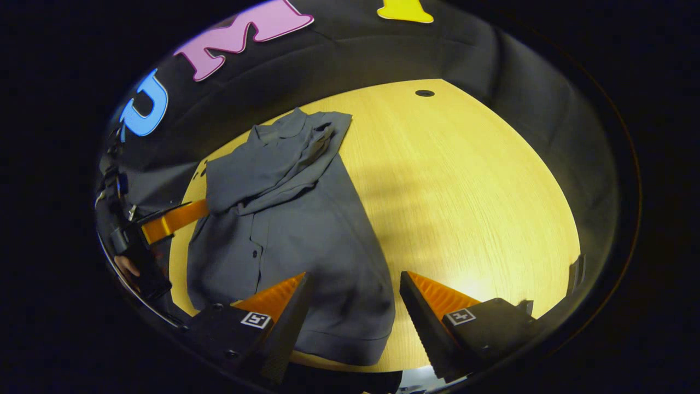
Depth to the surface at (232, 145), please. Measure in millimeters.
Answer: 535 mm
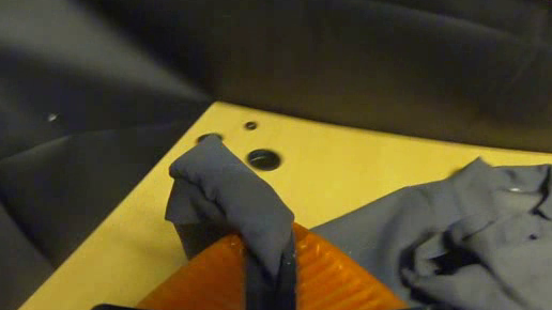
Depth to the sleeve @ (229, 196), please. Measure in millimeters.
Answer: 151 mm
